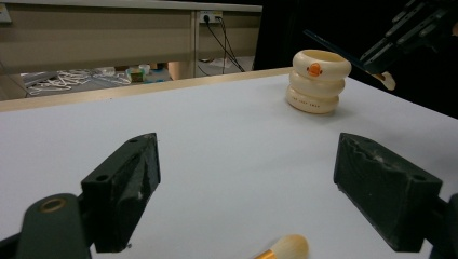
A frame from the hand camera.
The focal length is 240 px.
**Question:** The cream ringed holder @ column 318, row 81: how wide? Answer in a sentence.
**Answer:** I'd put it at 101 mm.

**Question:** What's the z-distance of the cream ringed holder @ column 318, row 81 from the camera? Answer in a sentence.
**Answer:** It's roughly 412 mm from the lens.

